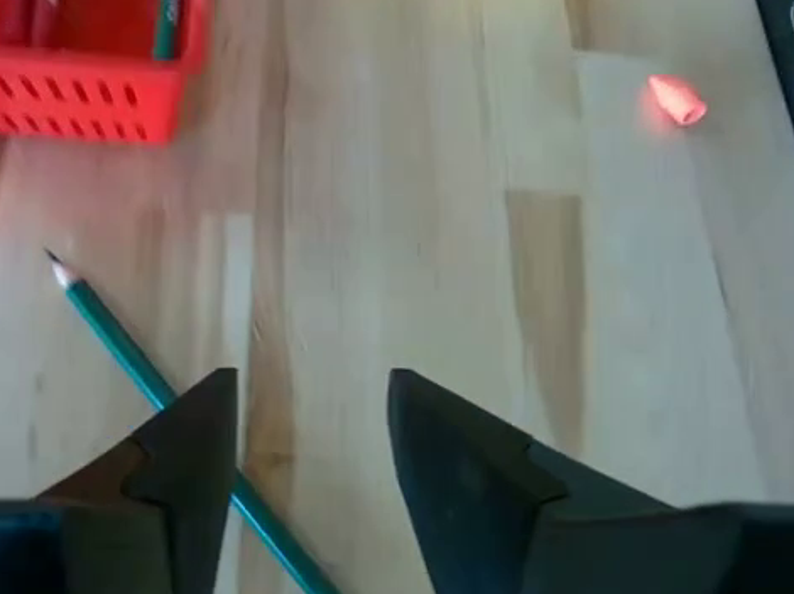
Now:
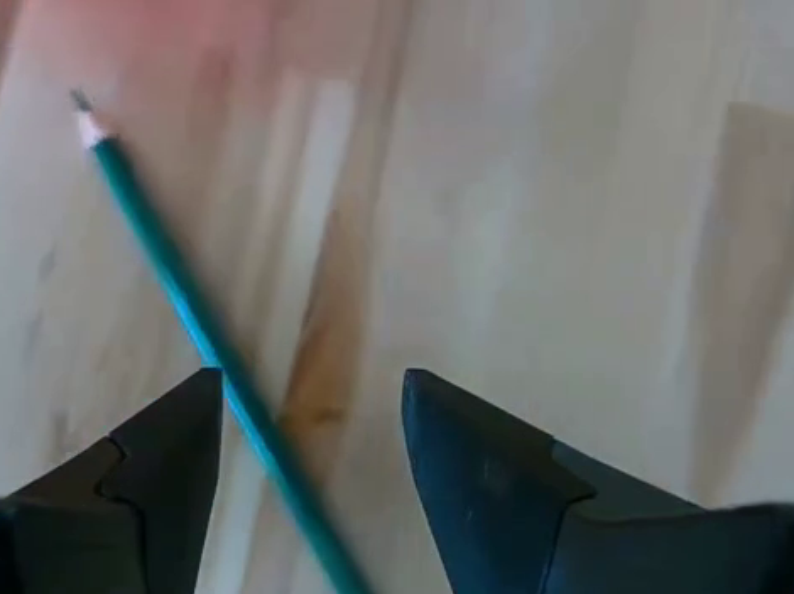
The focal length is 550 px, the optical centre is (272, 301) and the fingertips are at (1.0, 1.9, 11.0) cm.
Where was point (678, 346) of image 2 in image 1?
[519, 364]
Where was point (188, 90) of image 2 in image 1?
[132, 237]
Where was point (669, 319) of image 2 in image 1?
[508, 345]
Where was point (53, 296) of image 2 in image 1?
[44, 406]
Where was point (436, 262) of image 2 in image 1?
[336, 333]
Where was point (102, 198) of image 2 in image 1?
[77, 325]
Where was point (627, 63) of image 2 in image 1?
[432, 175]
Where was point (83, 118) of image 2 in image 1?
[57, 268]
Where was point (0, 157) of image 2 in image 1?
out of view
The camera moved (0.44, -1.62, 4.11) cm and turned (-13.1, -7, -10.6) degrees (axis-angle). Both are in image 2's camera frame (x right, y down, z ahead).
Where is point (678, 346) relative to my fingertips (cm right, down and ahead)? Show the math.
In image 1: (519, 364)
Lens distortion: small
With the camera's turn undone = (519, 364) rotated by (13.1, 7, 10.6) degrees = (596, 292)
Disparity in x = 596 - 678 = -82 px
Pixels from centre = 596 - 272 = 324 px
Depth = (focal length * move right - pixels from centre * move ahead) / disparity = (550 * 0.44 - 324 * 4.11) / (-82) = (242 - 1331.64) / (-82) = -1089.64 / (-82) = 13.3 cm
Right of the camera ≈ 10.0 cm
Down from the camera ≈ 1.1 cm
Offset = (right, down, depth) - fingertips = (10.0, 1.1, 13.3) - (1.0, 1.9, 11.0) = (9.0, -0.8, 2.3) cm
Between the fingers? no
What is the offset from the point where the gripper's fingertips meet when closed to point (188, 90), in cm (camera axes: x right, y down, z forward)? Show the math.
In image 1: (132, 237)
Lens distortion: small
With the camera's turn undone = (132, 237) rotated by (13.1, 7, 10.6) degrees = (222, 87)
Disparity in x = 222 - 188 = 34 px
Pixels from centre = 222 - 272 = -50 px
Depth = (focal length * move right - pixels from centre * move ahead) / disparity = (550 * 0.44 - (-50) * 4.11) / 34 = (242 - (-205.5)) / 34 = 447.5 / 34 = 13.2 cm
Right of the camera = (x - centre x) * depth / focal length = (188 - 272) * 13.2 / 550 = -2.0 cm
Down from the camera = (y - centre y) * depth / focal length = (90 - 301) * 13.2 / 550 = -5.1 cm
Offset = (right, down, depth) - fingertips = (-2.0, -5.1, 13.2) - (1.0, 1.9, 11.0) = (-3.0, -7.0, 2.2) cm
Between the fingers? no
